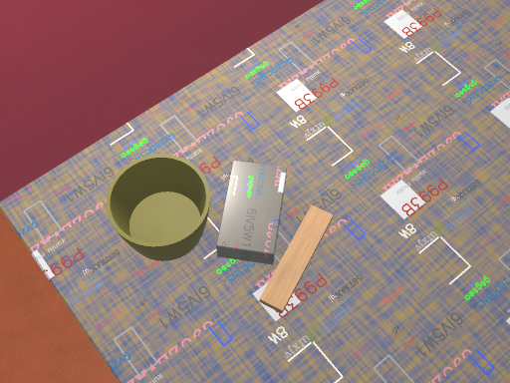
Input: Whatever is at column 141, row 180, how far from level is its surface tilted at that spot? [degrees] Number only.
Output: 80
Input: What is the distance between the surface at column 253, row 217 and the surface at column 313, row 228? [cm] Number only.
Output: 6.6
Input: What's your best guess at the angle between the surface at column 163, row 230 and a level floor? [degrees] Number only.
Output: 0
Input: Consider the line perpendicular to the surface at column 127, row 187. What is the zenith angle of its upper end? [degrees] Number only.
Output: 81
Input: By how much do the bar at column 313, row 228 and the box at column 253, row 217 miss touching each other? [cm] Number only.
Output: 0.6
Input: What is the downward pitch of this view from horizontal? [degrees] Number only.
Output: 62
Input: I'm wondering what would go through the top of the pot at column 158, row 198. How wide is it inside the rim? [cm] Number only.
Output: 9.4
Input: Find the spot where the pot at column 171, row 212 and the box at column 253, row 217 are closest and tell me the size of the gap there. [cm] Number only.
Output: 1.4
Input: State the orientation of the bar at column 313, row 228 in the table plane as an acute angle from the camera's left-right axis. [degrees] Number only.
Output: 62
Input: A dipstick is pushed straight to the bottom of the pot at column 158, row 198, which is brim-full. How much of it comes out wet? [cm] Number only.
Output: 5.7
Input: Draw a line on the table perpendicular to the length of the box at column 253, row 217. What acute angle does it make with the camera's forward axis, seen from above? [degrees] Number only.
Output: 81
